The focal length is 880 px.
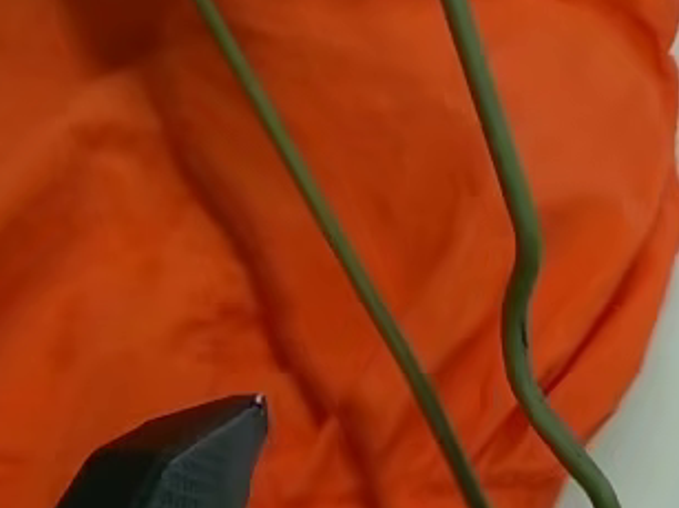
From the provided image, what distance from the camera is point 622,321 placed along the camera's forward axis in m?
0.281

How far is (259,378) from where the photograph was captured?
0.753 ft

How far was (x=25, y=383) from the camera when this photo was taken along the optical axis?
203mm

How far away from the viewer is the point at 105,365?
211mm

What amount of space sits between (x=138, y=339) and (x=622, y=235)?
0.168 m

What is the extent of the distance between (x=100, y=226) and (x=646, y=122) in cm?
24.6

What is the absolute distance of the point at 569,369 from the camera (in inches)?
10.28

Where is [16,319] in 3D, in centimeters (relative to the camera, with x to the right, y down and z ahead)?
(-7.3, 1.6, 21.2)

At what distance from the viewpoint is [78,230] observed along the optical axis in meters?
0.235

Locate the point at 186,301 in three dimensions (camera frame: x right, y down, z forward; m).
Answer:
(-0.038, 0.013, 0.232)

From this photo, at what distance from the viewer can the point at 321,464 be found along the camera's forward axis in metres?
0.216

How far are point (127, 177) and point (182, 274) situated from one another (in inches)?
1.36

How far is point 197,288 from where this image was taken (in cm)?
23.6

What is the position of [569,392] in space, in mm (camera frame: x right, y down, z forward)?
(69, 41, 254)

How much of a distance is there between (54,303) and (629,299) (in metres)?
0.182

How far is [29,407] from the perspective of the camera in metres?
0.199
